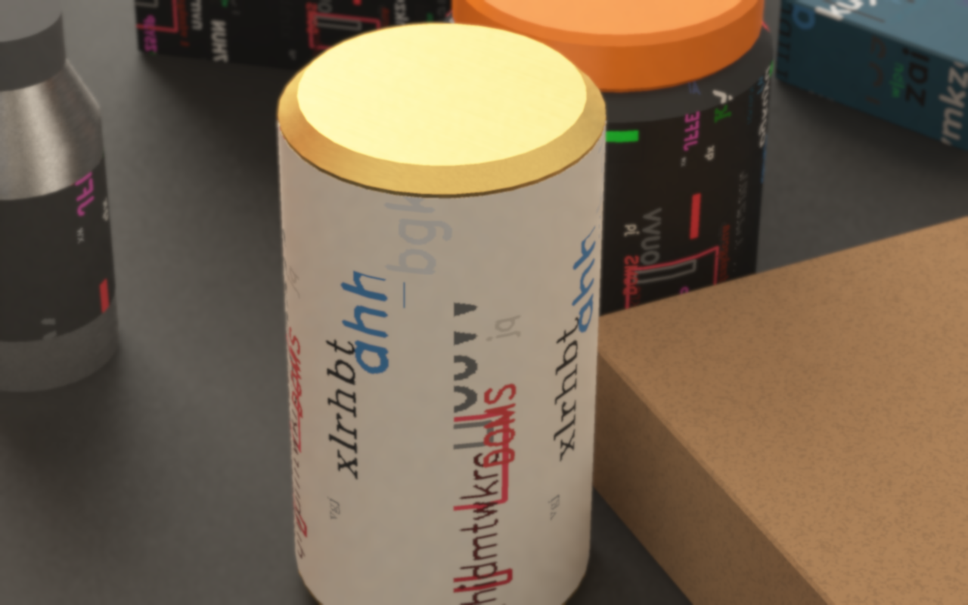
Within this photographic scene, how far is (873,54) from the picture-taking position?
29.70 inches

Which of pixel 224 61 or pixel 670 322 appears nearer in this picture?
pixel 670 322

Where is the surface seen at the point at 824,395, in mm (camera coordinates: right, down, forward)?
(75, 21, 581)

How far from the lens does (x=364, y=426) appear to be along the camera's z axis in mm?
536

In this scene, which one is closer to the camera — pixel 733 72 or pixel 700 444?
pixel 700 444

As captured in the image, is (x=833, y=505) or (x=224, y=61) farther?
(x=224, y=61)

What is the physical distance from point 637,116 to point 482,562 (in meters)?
0.115

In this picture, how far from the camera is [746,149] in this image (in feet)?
2.052

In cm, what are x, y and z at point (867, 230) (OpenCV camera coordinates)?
(10.4, -2.0, 71.3)

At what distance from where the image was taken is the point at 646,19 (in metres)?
0.601

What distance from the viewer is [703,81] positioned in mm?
608

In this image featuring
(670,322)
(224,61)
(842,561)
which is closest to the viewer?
(842,561)

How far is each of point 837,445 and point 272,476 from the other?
0.453ft

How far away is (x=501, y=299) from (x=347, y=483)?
5.8cm

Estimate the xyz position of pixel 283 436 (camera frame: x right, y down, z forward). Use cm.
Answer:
(-4.9, 3.2, 63.3)

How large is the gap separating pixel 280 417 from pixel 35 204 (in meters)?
0.079

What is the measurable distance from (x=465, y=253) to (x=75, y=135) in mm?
147

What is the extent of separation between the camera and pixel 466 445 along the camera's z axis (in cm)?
53.5

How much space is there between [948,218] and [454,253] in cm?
24.9

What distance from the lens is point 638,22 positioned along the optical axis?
23.59 inches

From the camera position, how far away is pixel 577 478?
0.561 meters

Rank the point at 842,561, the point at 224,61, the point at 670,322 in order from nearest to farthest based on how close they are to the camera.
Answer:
the point at 842,561 < the point at 670,322 < the point at 224,61

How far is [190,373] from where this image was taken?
2.147 feet
